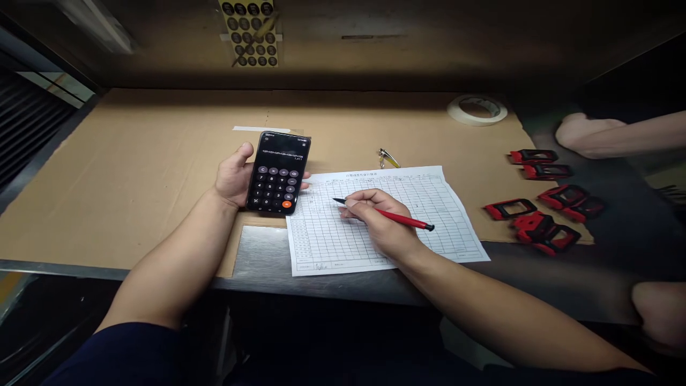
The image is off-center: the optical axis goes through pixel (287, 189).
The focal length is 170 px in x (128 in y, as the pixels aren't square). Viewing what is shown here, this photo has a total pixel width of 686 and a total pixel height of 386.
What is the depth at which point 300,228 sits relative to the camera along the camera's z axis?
10.41 inches

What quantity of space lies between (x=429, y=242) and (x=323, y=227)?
0.538 ft

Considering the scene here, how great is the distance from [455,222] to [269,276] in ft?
1.05

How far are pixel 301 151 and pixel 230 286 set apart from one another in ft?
0.95

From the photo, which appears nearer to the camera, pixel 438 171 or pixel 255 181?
pixel 255 181

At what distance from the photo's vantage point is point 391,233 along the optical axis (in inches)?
7.41

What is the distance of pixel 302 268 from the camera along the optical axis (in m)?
0.23

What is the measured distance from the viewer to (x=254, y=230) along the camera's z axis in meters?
0.29

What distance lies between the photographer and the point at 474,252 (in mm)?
261

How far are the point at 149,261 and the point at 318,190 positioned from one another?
0.895 ft

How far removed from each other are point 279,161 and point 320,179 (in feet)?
0.32

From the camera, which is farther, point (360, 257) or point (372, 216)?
point (360, 257)

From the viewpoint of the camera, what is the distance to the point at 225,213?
9.87 inches

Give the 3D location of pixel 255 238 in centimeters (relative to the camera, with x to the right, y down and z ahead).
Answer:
(-5.3, 10.9, 28.2)

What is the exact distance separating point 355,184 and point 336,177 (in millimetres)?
39

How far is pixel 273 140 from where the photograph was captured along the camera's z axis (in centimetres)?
25.5

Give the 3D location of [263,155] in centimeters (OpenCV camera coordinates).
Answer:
(-3.6, -6.9, 25.6)

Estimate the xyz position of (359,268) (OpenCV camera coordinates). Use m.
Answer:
(0.103, 0.149, 0.240)

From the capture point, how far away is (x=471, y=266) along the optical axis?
25.7 centimetres

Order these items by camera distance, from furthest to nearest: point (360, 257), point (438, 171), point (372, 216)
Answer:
point (438, 171) > point (360, 257) > point (372, 216)

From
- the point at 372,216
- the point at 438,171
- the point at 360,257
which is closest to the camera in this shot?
the point at 372,216

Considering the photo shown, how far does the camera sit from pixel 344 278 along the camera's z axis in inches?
9.96
